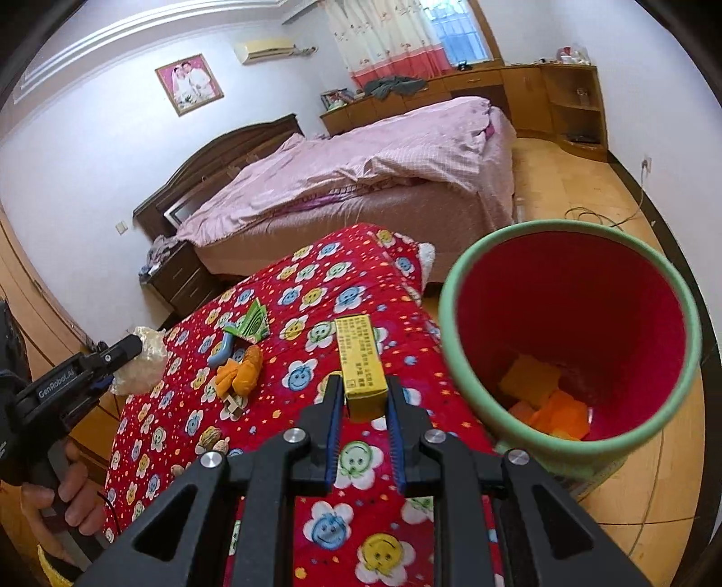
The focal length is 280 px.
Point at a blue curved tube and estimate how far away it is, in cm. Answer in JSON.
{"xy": [222, 350], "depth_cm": 32.6}
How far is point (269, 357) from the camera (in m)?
0.300
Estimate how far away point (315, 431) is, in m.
0.082
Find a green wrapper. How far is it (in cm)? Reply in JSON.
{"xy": [254, 323], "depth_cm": 34.6}
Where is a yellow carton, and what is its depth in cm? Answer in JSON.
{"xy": [361, 361], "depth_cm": 11.2}
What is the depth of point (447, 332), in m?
0.207
